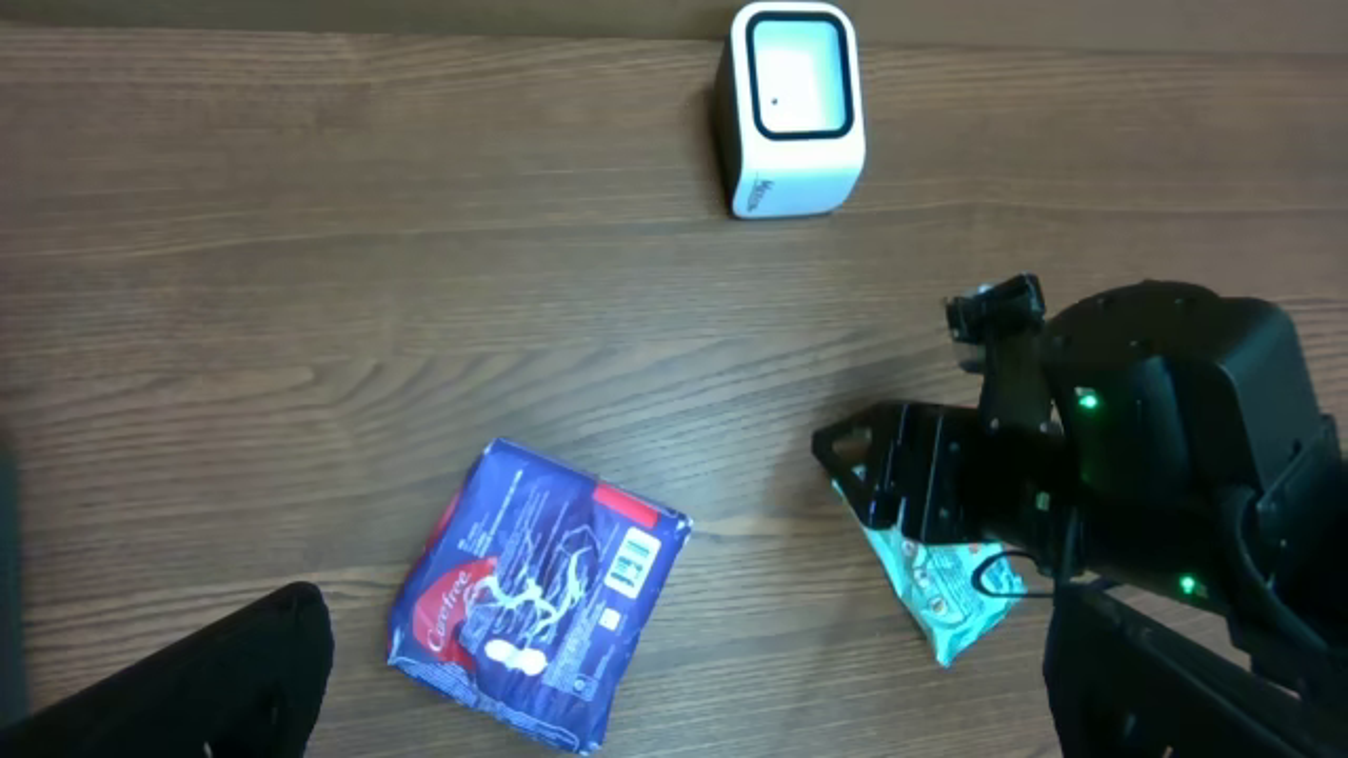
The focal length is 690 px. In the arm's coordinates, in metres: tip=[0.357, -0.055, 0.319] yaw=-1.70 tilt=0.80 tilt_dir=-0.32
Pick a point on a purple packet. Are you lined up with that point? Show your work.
Purple packet: at (536, 580)
Where the gripper would land, going straight down: (573, 615)
Error right in the image ≈ -0.019 m
Error up in the image ≈ 0.017 m
Image right, in the arm's axes = (cos(yaw), sin(yaw)) = (cos(-1.70), sin(-1.70)) = (-0.129, -0.992)
Image up, in the arm's axes = (-sin(yaw), cos(yaw)) = (0.992, -0.129)
Move = error right × image right + error up × image up = -0.019 × (-0.129, -0.992) + 0.017 × (0.992, -0.129) = (0.019, 0.017) m
Target = tip + move = (0.357, -0.055) + (0.019, 0.017) = (0.376, -0.038) m
Distance to move = √(0.019² + 0.017²) = 0.025 m
Lined up (within 0.02 m)? 0.025 ≥ 0.02, so no
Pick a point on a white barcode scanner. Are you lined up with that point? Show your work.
White barcode scanner: at (788, 76)
Where the gripper would land, going straight down: (573, 615)
Error right in the image ≈ 0.122 m
Error up in the image ≈ 0.336 m
Image right, in the arm's axes = (cos(yaw), sin(yaw)) = (cos(-1.70), sin(-1.70)) = (-0.129, -0.992)
Image up, in the arm's axes = (-sin(yaw), cos(yaw)) = (0.992, -0.129)
Move = error right × image right + error up × image up = 0.122 × (-0.129, -0.992) + 0.336 × (0.992, -0.129) = (0.318, -0.164) m
Target = tip + move = (0.357, -0.055) + (0.318, -0.164) = (0.675, -0.219) m
Distance to move = √(0.318² + (-0.164)²) = 0.358 m
Lined up (within 0.02 m)? 0.358 ≥ 0.02, so no
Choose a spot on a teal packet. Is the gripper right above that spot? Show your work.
Teal packet: at (929, 569)
Where the gripper would land, going straight down: (573, 615)
Error right in the image ≈ 0.216 m
Error up in the image ≈ 0.027 m
Image right, in the arm's axes = (cos(yaw), sin(yaw)) = (cos(-1.70), sin(-1.70)) = (-0.129, -0.992)
Image up, in the arm's axes = (-sin(yaw), cos(yaw)) = (0.992, -0.129)
Move = error right × image right + error up × image up = 0.216 × (-0.129, -0.992) + 0.027 × (0.992, -0.129) = (-0.001, -0.218) m
Target = tip + move = (0.357, -0.055) + (-0.001, -0.218) = (0.356, -0.273) m
Distance to move = √((-0.001)² + (-0.218)²) = 0.218 m
Lined up (within 0.02 m)? 0.218 ≥ 0.02, so no
